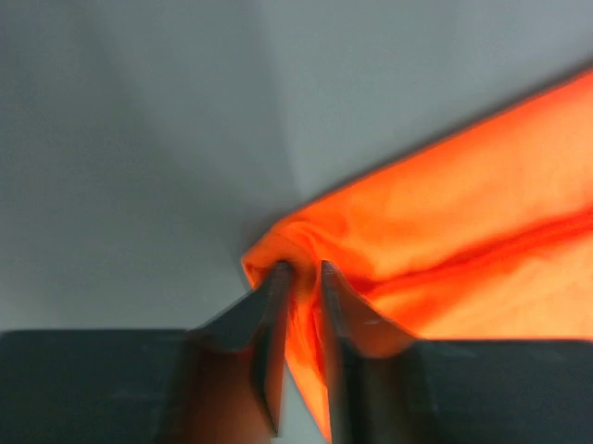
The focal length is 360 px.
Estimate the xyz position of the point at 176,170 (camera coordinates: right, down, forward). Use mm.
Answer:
(-46, -19, 132)

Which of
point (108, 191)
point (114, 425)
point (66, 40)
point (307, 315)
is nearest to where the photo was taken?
point (114, 425)

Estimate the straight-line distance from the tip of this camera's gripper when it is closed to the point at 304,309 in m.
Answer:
0.022

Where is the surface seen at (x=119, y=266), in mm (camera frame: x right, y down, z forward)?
(-72, 18, 142)

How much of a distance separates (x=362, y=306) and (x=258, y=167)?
0.228 feet

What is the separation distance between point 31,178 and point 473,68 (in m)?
0.169

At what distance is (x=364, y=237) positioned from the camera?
151 millimetres

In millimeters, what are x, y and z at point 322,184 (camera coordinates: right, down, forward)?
(9, -16, 148)

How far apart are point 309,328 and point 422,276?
0.057 meters

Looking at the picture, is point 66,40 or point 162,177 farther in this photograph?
point 162,177

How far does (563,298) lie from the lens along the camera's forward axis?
8.30 inches

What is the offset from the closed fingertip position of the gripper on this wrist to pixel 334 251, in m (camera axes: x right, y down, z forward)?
(0.013, -0.007, 0.002)

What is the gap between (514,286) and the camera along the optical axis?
16.7 centimetres

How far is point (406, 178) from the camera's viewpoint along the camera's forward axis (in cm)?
14.8

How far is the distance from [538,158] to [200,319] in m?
0.165

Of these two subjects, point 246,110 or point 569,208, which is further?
point 569,208

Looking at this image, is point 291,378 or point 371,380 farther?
point 291,378

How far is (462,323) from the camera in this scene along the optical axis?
172 millimetres

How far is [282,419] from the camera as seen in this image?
198 millimetres

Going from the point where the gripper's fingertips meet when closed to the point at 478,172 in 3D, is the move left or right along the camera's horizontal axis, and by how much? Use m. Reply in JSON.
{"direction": "right", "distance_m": 0.074}

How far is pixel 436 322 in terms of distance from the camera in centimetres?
16.3

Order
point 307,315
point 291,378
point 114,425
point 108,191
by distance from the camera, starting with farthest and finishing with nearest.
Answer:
point 291,378 → point 307,315 → point 108,191 → point 114,425

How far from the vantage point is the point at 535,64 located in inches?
5.81

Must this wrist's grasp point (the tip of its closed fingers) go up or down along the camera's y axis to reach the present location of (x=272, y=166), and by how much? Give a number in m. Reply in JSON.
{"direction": "up", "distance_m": 0.041}

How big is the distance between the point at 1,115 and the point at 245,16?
84mm

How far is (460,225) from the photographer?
0.523 feet

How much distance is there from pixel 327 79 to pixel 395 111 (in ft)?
0.100
